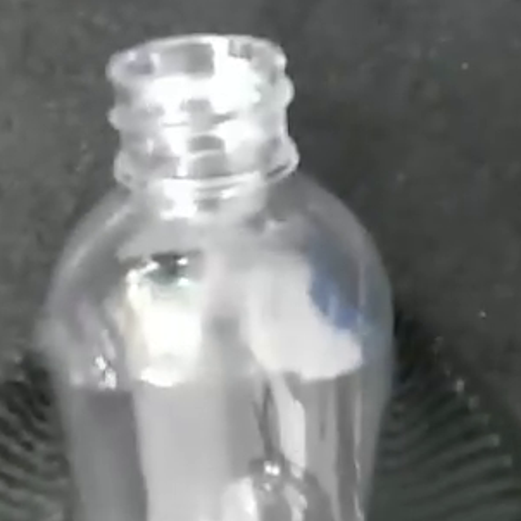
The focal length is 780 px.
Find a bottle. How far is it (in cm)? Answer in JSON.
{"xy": [218, 320], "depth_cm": 10.0}
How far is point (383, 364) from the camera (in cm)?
10.9
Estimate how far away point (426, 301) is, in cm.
12.2
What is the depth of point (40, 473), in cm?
9.9
